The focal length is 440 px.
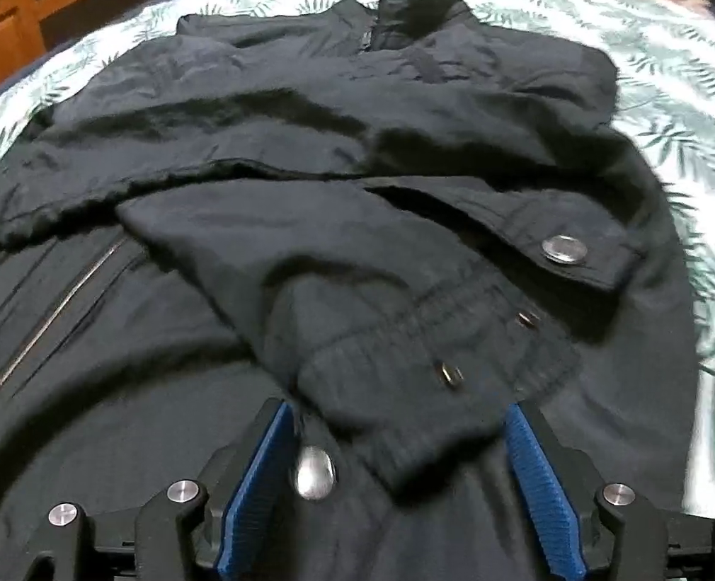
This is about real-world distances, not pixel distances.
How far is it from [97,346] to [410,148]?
16.1 centimetres

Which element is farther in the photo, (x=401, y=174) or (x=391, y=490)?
(x=401, y=174)

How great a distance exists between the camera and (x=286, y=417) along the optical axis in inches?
4.22

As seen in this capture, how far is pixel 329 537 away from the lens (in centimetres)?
10.0

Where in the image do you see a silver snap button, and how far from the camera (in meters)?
[314,474], 0.113 meters

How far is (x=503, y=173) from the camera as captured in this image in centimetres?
19.9

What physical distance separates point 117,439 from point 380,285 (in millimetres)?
104

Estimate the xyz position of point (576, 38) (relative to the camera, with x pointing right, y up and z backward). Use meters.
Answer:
(0.250, 0.301, -0.403)

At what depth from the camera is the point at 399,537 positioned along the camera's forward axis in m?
0.10

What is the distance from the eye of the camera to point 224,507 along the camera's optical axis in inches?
2.79

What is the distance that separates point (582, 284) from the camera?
148 mm

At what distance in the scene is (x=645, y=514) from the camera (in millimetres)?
60

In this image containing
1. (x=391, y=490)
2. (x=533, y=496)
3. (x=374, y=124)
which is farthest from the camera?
(x=374, y=124)

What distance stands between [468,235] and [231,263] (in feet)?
0.30

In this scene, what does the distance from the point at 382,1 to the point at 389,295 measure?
14.06 inches

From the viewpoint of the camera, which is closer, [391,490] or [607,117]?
[391,490]

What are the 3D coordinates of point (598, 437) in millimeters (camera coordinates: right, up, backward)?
(68, -42, -106)

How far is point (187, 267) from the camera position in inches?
6.49
